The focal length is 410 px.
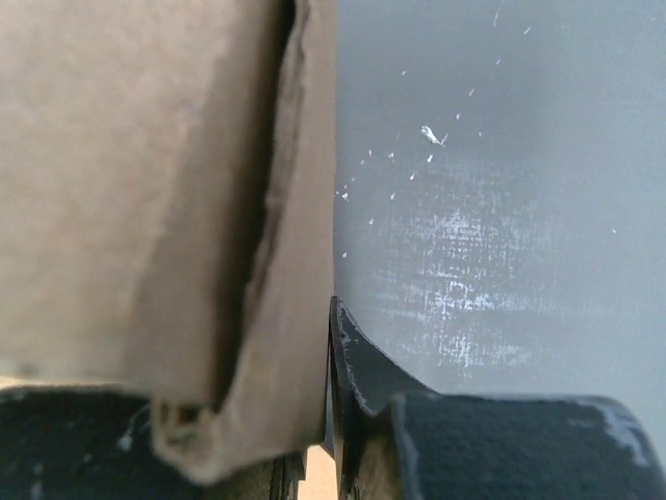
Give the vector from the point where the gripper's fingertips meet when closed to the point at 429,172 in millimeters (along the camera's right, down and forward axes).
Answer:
(49, -59, 44)

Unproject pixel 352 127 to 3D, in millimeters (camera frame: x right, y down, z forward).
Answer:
(9, -60, 193)

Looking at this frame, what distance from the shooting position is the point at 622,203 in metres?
0.188

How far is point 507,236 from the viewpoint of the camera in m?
0.194

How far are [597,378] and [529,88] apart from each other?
14.4 cm

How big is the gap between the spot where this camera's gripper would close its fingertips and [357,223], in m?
0.063

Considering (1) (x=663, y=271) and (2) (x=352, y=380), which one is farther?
(1) (x=663, y=271)

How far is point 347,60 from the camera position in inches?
7.43

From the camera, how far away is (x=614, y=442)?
3.1 centimetres

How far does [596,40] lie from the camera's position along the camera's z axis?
179 mm

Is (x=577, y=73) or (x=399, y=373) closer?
(x=399, y=373)

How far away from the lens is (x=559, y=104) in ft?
0.604

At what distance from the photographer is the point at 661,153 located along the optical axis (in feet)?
0.602

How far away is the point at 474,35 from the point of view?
183 millimetres

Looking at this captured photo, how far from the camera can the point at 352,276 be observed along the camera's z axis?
203 mm

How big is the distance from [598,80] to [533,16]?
41 millimetres

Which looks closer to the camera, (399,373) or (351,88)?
(399,373)

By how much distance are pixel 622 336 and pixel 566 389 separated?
0.037 m

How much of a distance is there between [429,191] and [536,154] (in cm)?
5.2

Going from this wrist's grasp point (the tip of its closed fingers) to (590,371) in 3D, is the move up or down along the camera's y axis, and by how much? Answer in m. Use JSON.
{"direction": "down", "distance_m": 0.038}

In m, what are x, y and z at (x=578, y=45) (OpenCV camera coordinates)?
(0.110, -0.093, 0.180)

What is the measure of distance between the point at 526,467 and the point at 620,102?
0.685ft

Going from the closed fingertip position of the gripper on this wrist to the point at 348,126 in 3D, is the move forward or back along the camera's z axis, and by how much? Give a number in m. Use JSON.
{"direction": "forward", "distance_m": 0.044}

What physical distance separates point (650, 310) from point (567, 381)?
0.169 feet

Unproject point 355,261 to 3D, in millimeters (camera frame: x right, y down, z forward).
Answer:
(11, 4, 202)
